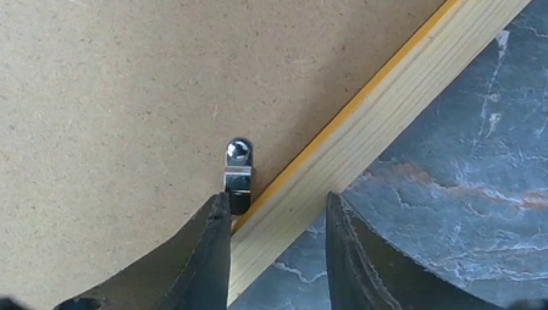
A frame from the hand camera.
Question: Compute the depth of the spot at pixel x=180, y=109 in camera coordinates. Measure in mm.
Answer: 150 millimetres

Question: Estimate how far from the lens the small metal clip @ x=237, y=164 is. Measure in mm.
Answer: 158 millimetres

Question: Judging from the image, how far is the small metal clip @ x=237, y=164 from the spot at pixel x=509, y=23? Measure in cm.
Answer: 9.0 centimetres

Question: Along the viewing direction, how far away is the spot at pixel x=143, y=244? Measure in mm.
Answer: 168 millimetres

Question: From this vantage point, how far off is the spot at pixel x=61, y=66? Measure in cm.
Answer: 14.2 centimetres

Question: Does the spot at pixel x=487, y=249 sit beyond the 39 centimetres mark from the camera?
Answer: No

